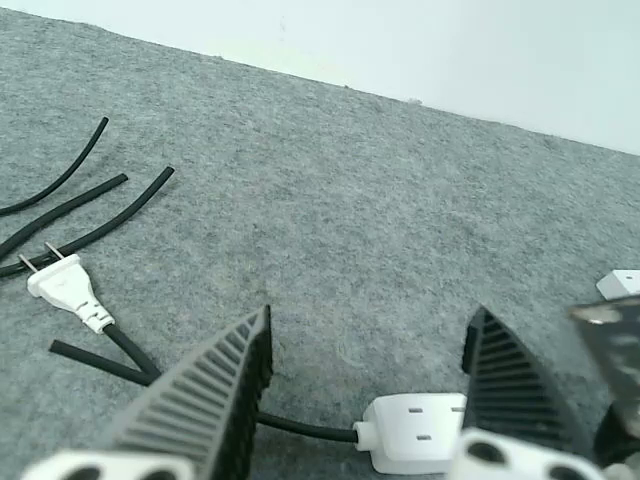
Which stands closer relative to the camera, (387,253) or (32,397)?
(32,397)

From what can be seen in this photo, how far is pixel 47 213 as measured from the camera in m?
0.236

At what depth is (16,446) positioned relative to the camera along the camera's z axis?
0.163m

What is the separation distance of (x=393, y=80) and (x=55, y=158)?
306 millimetres

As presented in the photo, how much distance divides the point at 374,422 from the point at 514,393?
0.107 m

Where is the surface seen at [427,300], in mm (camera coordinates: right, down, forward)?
(67, 37, 275)

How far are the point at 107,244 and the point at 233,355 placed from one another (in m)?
0.166

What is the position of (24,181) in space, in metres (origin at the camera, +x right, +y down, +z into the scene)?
(-0.162, -0.033, 0.250)

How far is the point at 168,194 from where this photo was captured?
0.276 m

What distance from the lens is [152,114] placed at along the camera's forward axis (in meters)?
0.328

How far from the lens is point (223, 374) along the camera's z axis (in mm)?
95

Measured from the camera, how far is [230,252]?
25.7 centimetres

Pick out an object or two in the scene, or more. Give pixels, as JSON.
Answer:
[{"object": "black cord", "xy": [310, 430]}]

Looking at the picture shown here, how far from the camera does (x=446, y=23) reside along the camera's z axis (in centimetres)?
40.6

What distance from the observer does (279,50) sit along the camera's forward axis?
1.361 ft

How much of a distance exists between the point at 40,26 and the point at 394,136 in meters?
0.310

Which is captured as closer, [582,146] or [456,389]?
[456,389]

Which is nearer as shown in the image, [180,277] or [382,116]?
[180,277]
